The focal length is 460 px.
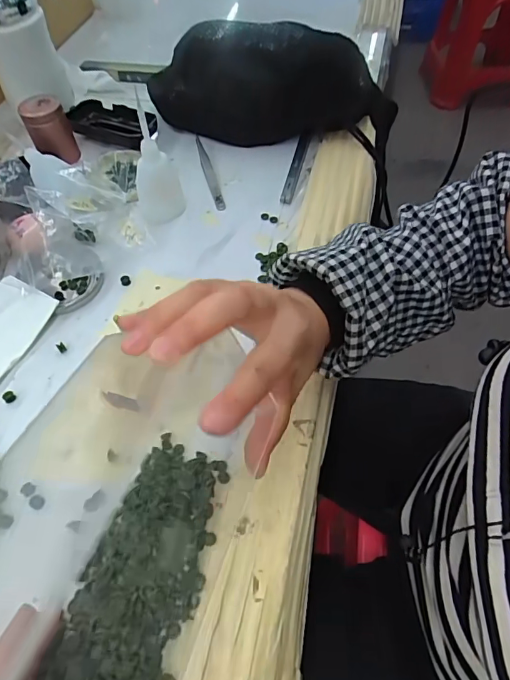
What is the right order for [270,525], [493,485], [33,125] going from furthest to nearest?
1. [33,125]
2. [270,525]
3. [493,485]

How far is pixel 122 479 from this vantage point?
323mm

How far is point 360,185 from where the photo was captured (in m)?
0.504

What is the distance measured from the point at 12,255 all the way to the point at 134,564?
31.4cm

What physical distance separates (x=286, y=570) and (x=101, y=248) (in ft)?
1.089

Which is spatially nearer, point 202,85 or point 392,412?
point 202,85

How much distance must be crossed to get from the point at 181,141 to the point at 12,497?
17.10 inches

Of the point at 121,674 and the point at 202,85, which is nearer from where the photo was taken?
the point at 121,674

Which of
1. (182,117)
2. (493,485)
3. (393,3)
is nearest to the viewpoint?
(493,485)

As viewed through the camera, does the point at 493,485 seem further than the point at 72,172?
No

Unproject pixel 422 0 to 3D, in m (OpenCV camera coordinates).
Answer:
(0.843, -1.706, 2.285)

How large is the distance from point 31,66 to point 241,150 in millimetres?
257

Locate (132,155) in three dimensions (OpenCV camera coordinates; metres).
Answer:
(-0.142, -0.212, 0.525)

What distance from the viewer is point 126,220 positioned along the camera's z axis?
1.551 feet

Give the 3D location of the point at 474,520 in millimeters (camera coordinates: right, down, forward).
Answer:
(116, 96, 241)

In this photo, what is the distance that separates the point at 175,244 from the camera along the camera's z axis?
45.2 centimetres

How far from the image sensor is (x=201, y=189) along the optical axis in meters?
0.504

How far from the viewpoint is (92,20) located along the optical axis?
0.780 meters

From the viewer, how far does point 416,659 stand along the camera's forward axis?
389 millimetres

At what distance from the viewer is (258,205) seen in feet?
1.570

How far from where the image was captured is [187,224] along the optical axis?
1.566 feet

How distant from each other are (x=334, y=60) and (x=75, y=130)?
309 mm

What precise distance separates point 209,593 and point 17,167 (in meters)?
0.448
